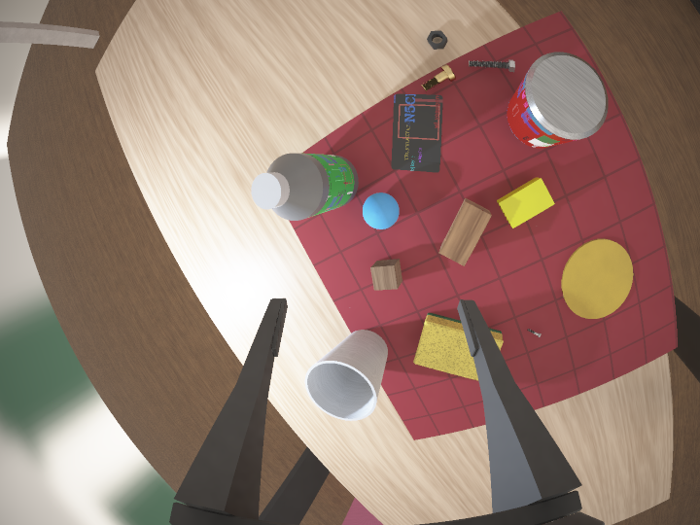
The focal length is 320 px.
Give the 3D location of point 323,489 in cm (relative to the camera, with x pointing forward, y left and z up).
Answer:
(171.9, 17.3, -147.1)

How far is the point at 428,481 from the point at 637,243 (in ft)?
1.613

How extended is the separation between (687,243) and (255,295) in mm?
1384

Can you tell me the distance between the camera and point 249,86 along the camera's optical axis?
37.5cm

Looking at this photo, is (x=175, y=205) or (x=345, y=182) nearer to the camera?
(x=345, y=182)

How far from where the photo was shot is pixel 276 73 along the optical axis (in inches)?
14.06

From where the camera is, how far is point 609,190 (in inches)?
10.31

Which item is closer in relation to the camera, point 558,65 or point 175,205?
point 558,65

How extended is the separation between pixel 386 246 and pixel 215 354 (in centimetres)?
159.8

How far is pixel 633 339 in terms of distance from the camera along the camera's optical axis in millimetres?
286

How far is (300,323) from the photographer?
0.451m

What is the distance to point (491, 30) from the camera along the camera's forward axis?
259mm

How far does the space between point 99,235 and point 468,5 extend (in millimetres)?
2520

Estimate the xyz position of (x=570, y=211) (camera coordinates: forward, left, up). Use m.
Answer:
(0.286, -0.236, 0.055)

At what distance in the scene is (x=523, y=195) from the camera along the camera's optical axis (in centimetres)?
27.9

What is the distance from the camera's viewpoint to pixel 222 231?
1.499 ft

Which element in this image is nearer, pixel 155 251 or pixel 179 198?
pixel 179 198
